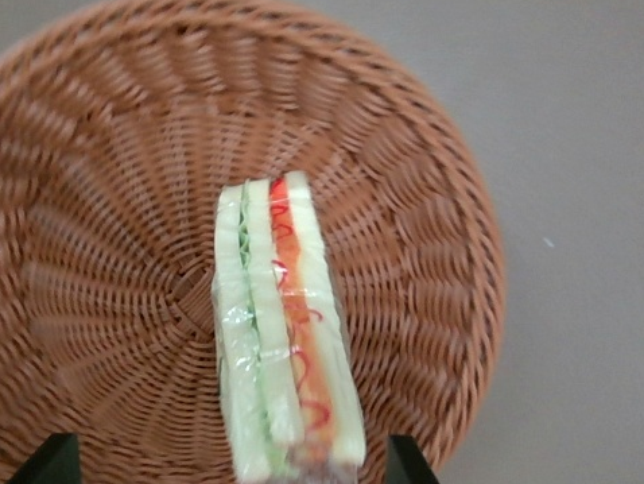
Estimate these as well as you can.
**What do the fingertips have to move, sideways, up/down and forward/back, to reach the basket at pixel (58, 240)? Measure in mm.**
107 to the left, 50 up and 136 forward

